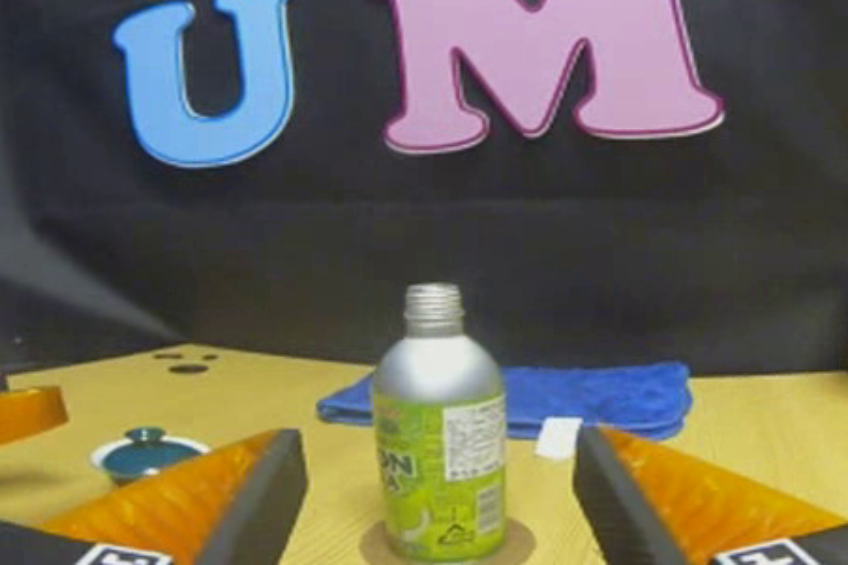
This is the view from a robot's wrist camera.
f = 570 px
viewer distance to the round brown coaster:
28.6 cm
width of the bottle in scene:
6.2 cm
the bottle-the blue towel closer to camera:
the bottle
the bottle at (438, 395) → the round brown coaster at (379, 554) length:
13.5 cm
